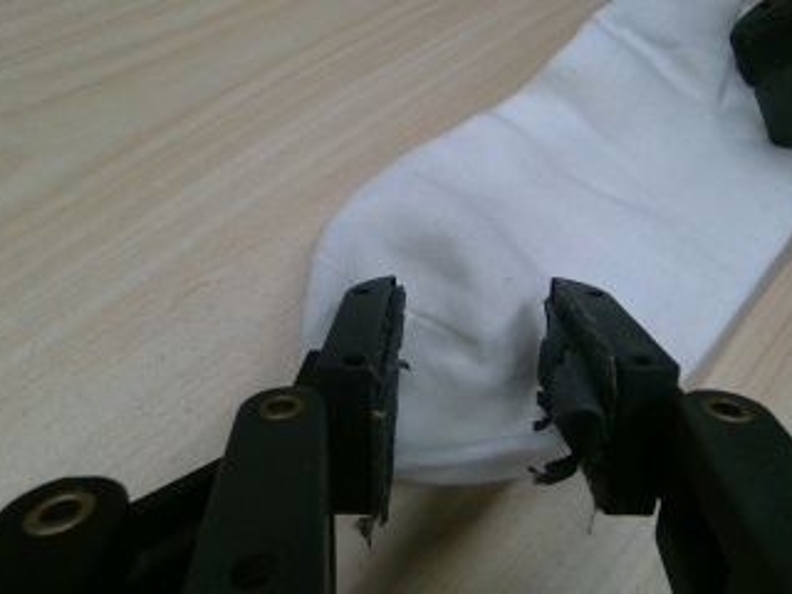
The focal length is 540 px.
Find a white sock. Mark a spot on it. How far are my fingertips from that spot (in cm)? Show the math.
Where the fingertips would meet: at (474, 333), depth ≈ 11.4 cm
White sock: at (595, 211), depth ≈ 13.0 cm
Forward = object depth - fingertip depth = 13.0 - 11.4 = 1.6 cm
Right of the fingertips ≈ 3.1 cm
Down from the fingertips ≈ -2.8 cm
Total distance = √(forward² + right² + down²) = √(1.6² + 3.1² + (-2.8)²) = 4.5 cm
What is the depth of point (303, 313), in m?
0.115
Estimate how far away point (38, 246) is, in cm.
12.0
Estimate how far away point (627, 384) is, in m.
0.069
